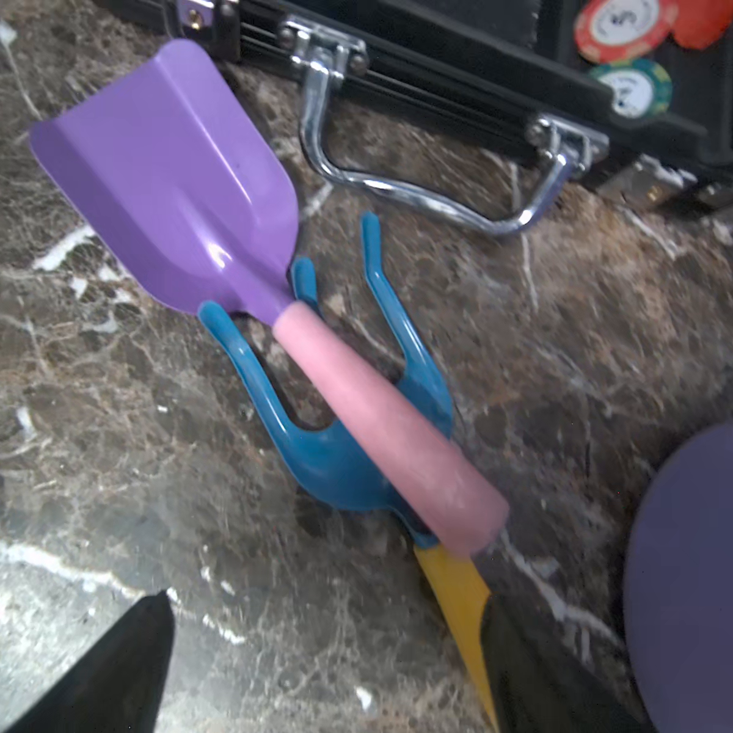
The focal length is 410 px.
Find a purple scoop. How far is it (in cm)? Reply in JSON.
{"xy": [159, 159], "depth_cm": 15.5}
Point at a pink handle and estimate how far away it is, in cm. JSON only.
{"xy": [448, 492], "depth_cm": 13.3}
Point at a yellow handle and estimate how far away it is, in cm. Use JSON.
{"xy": [456, 581], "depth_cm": 14.9}
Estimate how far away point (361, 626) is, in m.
0.159
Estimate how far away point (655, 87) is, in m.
0.182
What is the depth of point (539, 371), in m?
0.188
